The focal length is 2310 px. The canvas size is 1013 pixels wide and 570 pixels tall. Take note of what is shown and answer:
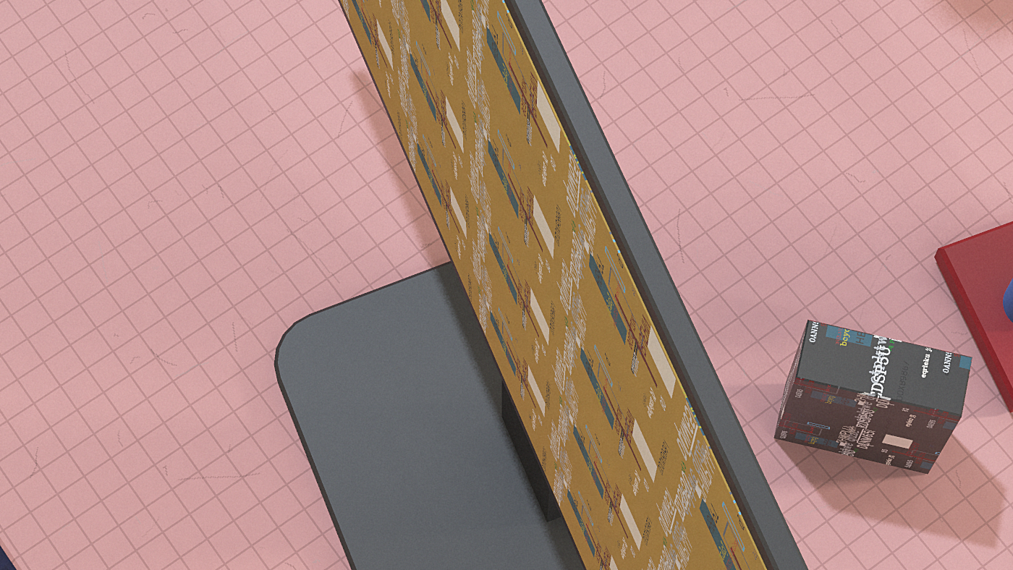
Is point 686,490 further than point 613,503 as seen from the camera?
No

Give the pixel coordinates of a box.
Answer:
(872, 397)

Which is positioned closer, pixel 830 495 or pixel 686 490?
pixel 686 490

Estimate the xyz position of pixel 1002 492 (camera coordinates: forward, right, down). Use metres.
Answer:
(1.071, 0.230, 0.097)

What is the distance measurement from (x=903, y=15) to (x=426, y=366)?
30.5 centimetres

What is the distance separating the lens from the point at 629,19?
1.162 metres

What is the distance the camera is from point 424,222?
1.121 m

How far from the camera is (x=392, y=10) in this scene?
33.83 inches

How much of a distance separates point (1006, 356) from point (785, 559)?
528 millimetres

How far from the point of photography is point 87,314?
3.619 ft

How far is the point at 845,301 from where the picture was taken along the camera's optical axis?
1106mm

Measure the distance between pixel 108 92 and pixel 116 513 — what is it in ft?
0.714

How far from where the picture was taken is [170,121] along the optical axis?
3.742 ft

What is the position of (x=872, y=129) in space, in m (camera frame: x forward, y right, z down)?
(1.140, 0.181, -0.077)

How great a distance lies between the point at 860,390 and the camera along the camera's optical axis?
0.998 m

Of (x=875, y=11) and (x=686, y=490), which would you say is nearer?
(x=686, y=490)

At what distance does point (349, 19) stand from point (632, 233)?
0.412m

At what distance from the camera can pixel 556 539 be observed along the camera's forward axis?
105.2 cm
